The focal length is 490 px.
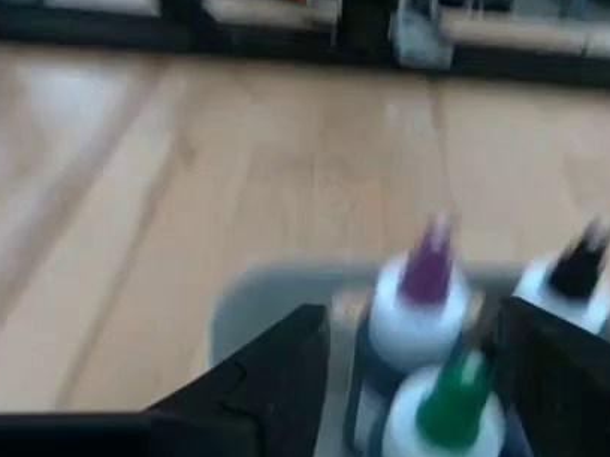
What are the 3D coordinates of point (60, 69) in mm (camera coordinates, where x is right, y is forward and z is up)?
(-208, 448, 137)

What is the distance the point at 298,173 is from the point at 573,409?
28.3 cm

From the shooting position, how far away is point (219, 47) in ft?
1.486

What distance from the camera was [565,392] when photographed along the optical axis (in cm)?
7.1

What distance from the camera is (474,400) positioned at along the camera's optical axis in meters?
0.097

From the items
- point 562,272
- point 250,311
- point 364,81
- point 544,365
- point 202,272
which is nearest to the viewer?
point 544,365

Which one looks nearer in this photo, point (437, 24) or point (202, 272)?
point (202, 272)

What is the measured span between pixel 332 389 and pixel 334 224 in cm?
12.3

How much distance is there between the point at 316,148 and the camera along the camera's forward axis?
0.363 meters

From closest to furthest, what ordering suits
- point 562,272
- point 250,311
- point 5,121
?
point 562,272 < point 250,311 < point 5,121

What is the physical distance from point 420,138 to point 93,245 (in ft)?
0.787

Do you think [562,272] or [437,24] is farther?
[437,24]

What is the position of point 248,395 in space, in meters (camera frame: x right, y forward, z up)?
(-0.007, 0.065, -0.022)

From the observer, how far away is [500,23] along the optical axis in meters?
0.534

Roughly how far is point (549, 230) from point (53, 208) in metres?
0.310

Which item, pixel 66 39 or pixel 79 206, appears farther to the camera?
pixel 66 39

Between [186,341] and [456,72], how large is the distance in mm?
346

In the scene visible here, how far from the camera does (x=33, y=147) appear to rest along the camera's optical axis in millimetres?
362

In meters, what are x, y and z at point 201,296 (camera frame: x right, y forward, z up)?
(-0.053, 0.262, -0.036)

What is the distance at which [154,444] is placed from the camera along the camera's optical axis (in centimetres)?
3.9

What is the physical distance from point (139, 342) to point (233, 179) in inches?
5.16

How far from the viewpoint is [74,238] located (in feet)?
0.969

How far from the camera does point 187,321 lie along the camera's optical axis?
251 millimetres
